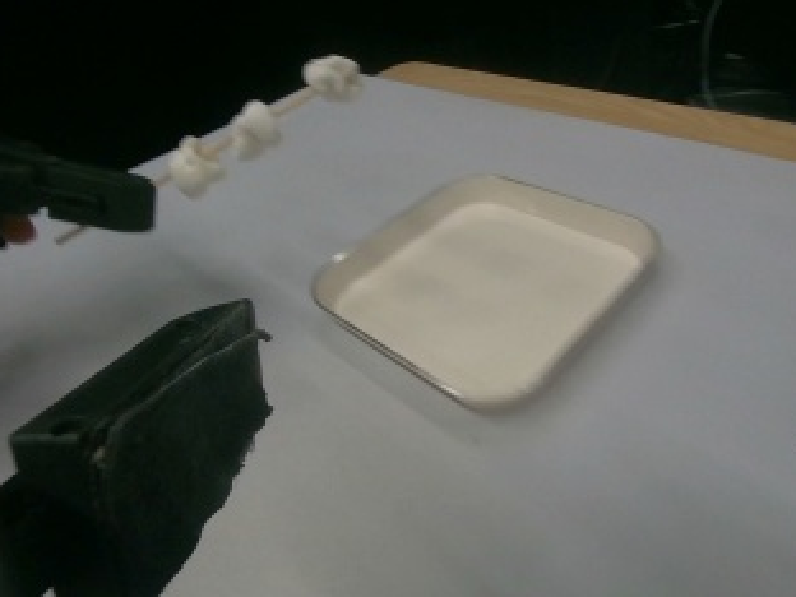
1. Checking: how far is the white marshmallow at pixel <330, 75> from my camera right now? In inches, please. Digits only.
9.1
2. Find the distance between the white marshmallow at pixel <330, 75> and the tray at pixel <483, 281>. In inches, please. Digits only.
5.3
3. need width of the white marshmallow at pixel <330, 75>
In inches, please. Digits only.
0.9
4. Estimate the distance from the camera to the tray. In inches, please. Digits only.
12.3
